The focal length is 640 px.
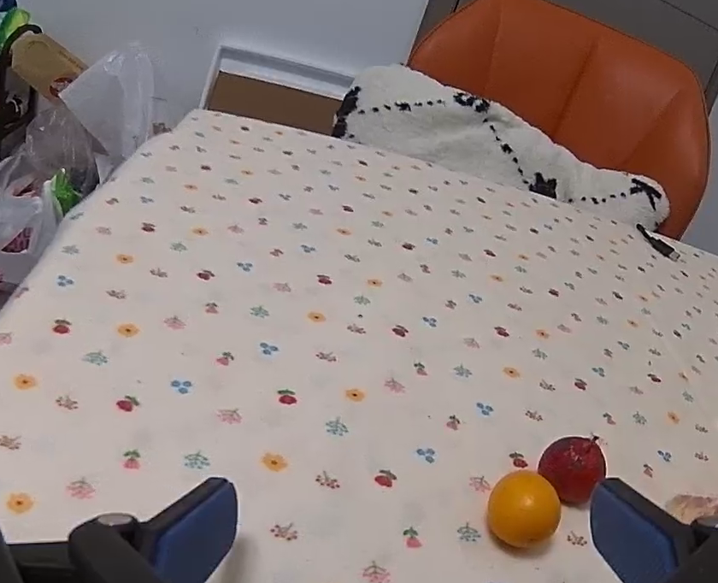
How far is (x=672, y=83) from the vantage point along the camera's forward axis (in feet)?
2.839

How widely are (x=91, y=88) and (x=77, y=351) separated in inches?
54.27

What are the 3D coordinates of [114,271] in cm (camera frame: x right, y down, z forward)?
(-10.6, -1.0, 26.3)

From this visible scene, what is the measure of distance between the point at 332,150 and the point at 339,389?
10.49 inches

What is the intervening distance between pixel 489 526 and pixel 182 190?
0.242 meters

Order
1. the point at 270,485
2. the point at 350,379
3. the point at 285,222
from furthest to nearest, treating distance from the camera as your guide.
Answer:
the point at 285,222, the point at 350,379, the point at 270,485

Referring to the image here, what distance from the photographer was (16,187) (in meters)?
1.482

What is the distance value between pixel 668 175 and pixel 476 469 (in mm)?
781

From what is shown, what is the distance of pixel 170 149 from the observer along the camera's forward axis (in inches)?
15.18

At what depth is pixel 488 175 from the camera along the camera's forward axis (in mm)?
835

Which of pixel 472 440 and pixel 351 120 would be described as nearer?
pixel 472 440

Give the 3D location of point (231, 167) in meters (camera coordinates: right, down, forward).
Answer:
(-0.080, -0.077, 0.386)

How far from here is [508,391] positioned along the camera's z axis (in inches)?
10.53

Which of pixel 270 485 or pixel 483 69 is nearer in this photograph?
pixel 270 485

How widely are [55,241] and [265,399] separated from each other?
0.432 ft

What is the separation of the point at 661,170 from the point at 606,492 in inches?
33.46

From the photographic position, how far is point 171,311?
251 millimetres

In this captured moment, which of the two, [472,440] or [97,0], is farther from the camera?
[97,0]

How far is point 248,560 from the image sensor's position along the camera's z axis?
0.544 feet

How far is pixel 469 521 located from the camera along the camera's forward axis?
199mm

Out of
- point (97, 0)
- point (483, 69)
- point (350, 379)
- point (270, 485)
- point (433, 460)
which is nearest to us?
point (270, 485)

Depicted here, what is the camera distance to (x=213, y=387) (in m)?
0.222

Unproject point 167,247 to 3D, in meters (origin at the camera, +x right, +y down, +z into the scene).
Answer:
(-0.090, -0.021, 0.290)
